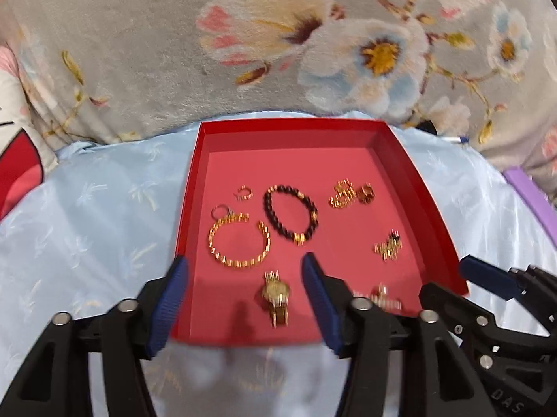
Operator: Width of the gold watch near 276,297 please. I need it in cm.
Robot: 2 centimetres
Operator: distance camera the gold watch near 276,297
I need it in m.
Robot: Roughly 0.18 metres from the viewpoint.
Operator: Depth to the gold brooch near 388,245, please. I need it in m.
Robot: 0.21 metres.
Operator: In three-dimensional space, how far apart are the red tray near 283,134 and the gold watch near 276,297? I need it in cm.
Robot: It comes to 20 centimetres.
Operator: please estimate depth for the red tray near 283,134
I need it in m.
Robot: Approximately 0.30 metres.
